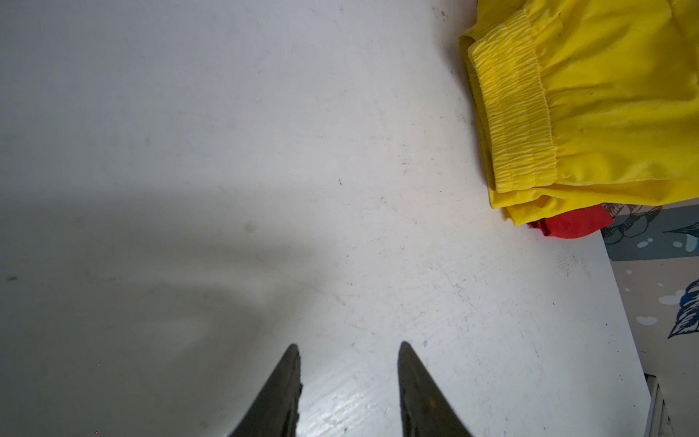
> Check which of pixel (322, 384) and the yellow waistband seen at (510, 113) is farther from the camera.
The yellow waistband seen at (510, 113).
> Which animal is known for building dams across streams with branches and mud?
The beaver is known for building dams across streams.
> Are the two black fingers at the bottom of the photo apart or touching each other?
The two black fingers are apart.
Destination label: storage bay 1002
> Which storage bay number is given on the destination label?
The destination label gives storage bay 1002.
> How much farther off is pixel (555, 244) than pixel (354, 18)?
Approximately 140 millimetres.
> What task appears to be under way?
Possibly handling or sorting clothes.
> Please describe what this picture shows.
The picture shows a pale, scuffed surface with a yellow garment that has a gathered elastic band and a bit of red fabric at the right, and two dark gripper fingers at the bottom.
